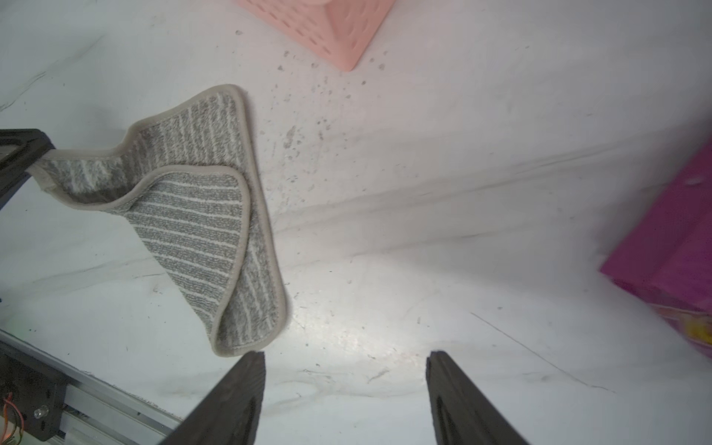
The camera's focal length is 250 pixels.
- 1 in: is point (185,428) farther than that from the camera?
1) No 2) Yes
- 2) Yes
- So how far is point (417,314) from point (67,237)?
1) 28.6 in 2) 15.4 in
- 2) 15.4 in
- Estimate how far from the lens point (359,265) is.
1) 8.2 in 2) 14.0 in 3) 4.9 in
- 1) 8.2 in
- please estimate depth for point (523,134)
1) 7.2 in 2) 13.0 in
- 1) 7.2 in
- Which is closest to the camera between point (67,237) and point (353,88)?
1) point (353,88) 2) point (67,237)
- 1) point (353,88)
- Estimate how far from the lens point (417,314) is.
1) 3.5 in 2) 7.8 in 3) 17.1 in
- 2) 7.8 in
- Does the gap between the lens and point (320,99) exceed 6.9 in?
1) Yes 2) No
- 1) Yes
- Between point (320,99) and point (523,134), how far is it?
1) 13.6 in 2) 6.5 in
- 2) 6.5 in
